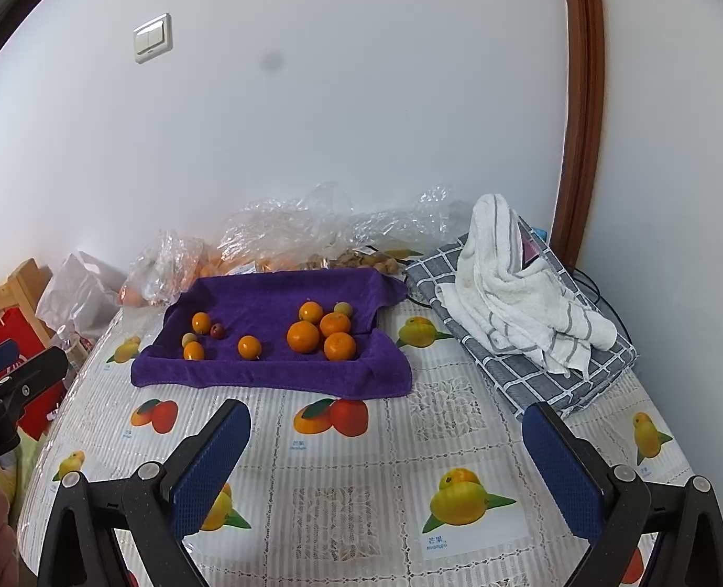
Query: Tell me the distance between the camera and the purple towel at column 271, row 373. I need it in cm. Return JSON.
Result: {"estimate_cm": 36}
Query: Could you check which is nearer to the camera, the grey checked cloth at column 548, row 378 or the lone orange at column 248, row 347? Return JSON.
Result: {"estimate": "grey checked cloth"}
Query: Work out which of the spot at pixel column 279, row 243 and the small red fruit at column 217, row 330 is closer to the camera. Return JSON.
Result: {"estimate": "small red fruit at column 217, row 330"}
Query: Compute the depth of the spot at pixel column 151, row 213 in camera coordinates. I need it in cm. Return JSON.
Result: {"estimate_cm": 60}
